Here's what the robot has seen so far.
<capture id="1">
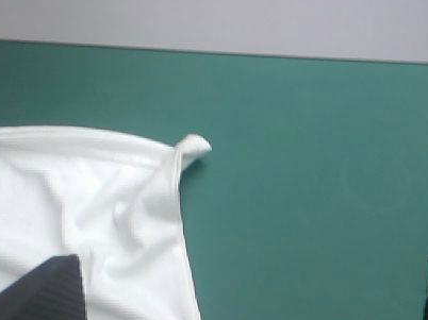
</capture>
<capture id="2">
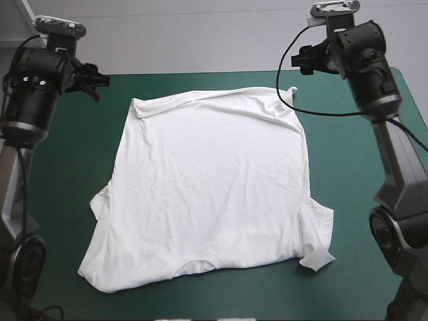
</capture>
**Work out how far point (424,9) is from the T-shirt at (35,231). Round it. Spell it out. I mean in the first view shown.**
seventeen inches

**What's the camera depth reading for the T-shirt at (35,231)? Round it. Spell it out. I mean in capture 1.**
sixteen inches

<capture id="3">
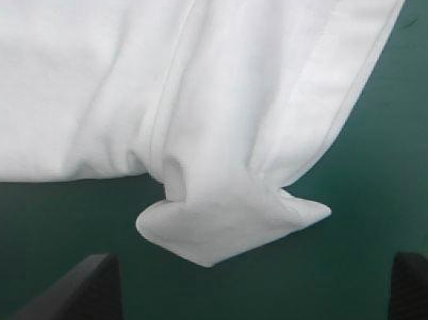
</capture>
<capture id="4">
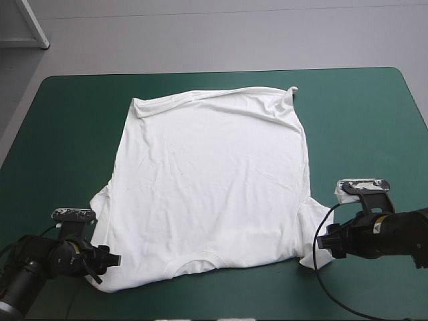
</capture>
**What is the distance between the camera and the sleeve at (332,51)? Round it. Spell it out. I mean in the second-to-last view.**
nine inches

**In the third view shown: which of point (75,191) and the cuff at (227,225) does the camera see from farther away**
point (75,191)

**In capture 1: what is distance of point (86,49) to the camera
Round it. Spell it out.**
nineteen inches

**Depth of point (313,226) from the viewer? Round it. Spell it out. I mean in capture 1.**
seventeen inches

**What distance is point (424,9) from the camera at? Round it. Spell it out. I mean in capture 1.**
twenty-one inches

